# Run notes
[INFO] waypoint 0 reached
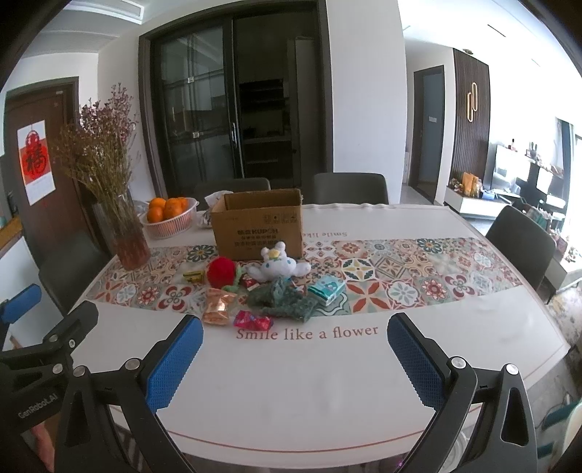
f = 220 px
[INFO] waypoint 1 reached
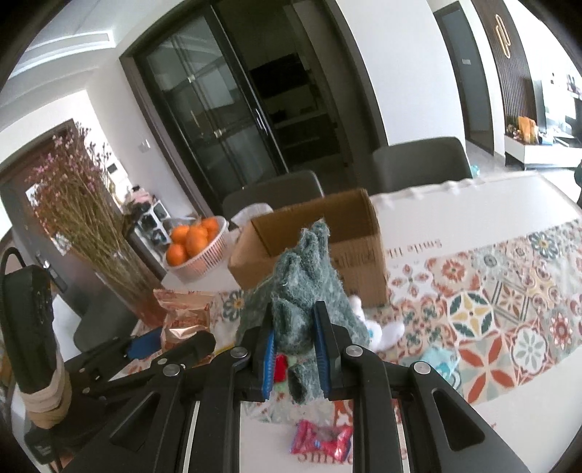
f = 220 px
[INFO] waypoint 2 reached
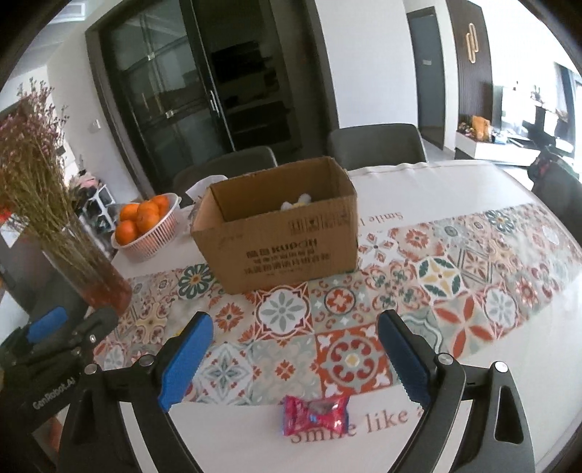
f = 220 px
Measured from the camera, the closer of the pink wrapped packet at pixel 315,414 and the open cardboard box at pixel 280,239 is the pink wrapped packet.
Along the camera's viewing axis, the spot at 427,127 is 2.62 metres out.
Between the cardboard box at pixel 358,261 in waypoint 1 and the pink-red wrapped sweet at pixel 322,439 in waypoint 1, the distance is 0.25 metres.
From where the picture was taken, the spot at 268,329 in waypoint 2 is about 0.33 metres away.
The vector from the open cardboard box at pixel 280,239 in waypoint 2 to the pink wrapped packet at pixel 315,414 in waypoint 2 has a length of 0.23 metres.
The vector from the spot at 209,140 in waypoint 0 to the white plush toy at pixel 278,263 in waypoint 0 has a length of 1.60 metres.
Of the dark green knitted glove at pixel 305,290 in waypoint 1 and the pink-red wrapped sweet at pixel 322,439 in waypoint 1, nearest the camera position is the dark green knitted glove.
